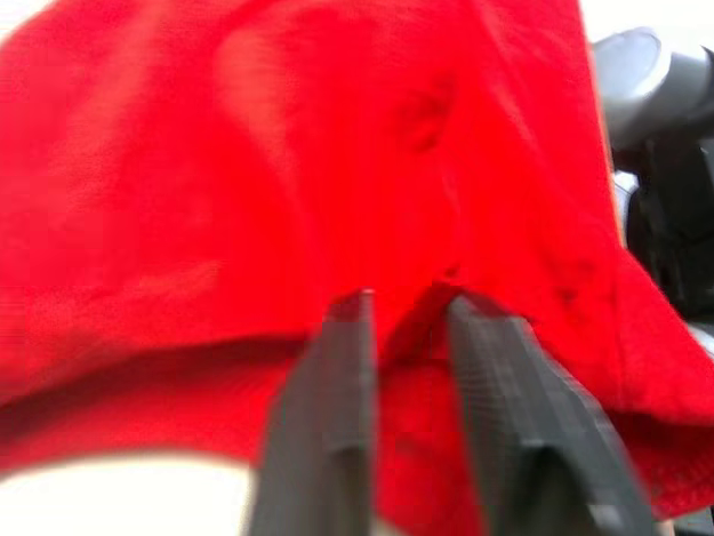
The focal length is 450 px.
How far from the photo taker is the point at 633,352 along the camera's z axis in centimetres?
8.8

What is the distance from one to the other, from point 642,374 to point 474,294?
36 mm

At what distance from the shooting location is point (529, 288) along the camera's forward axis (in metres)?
0.102

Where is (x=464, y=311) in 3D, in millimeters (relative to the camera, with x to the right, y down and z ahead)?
(20, 8, 83)

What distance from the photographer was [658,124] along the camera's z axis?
0.333 metres

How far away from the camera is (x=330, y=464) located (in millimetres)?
57

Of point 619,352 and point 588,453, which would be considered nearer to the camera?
point 588,453

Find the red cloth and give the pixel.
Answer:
[409,303]

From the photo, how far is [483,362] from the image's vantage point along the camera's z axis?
0.071 meters

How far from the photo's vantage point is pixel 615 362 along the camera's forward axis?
0.089 meters

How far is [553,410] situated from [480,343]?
1.6cm

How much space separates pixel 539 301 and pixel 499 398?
0.140 ft

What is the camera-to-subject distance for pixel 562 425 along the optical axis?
6.0 centimetres

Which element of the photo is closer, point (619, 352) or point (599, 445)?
point (599, 445)

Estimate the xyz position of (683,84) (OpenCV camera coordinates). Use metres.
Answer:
(0.236, -0.133, 0.319)

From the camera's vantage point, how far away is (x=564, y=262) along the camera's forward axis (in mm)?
101
